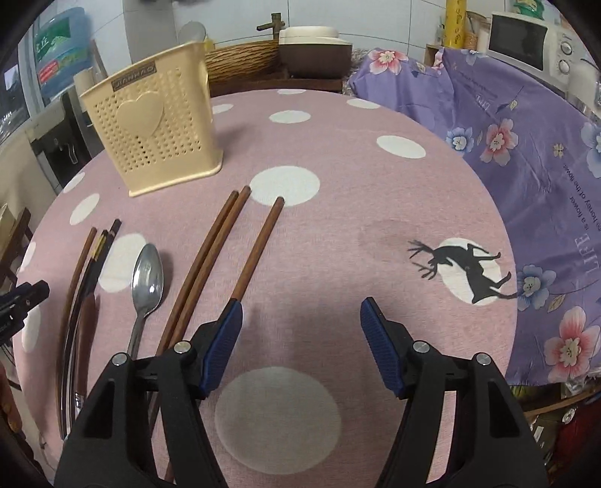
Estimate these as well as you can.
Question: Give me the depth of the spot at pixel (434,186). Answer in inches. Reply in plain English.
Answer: The spot at pixel (434,186) appears at a camera distance of 8.8 in.

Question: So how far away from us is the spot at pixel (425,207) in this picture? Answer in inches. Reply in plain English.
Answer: The range from the camera to the spot at pixel (425,207) is 7.9 in.

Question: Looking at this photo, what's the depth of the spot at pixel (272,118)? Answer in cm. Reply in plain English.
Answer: The camera is separated from the spot at pixel (272,118) by 35.3 cm.

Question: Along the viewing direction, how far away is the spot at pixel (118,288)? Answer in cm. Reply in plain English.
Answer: Looking through the camera, the spot at pixel (118,288) is about 15.2 cm away.

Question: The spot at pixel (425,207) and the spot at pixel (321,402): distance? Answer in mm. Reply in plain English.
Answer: A string stretched from the spot at pixel (425,207) to the spot at pixel (321,402) would measure 191 mm.

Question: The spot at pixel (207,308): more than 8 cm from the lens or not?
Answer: Yes.

